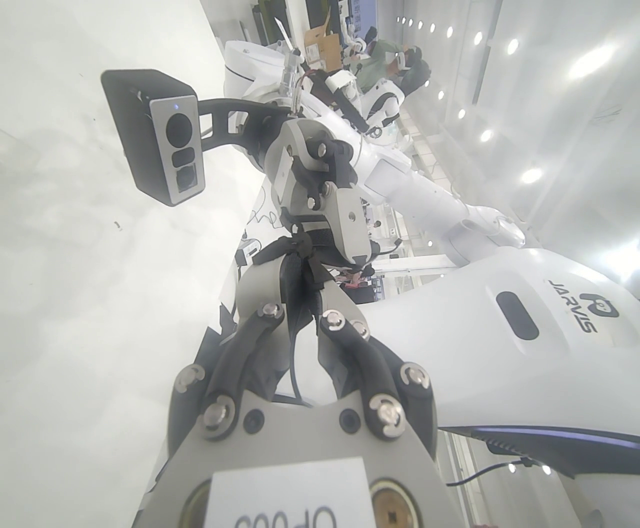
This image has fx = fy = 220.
depth of the surface at 401,443: 5.6 cm
depth of the surface at 278,226: 247.7 cm
depth of the surface at 88,365: 23.6 cm
depth of the surface at 146,163: 13.1 cm
depth of the surface at 407,129: 571.3 cm
depth of the surface at 86,386: 23.3 cm
